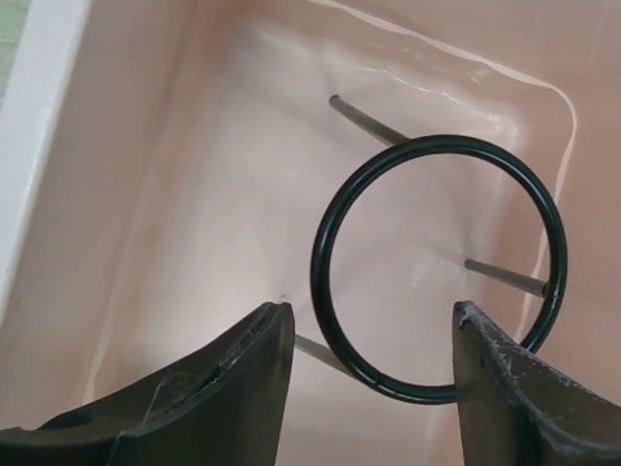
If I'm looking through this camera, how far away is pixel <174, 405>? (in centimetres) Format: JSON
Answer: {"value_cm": 8.3}
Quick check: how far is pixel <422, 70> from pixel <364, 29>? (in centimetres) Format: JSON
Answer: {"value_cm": 4.5}
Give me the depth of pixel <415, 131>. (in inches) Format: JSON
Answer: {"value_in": 11.2}
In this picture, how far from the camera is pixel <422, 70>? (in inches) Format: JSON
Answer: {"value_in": 11.0}
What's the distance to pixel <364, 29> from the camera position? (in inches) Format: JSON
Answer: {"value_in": 9.8}
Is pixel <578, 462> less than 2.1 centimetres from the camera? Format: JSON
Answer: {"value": false}
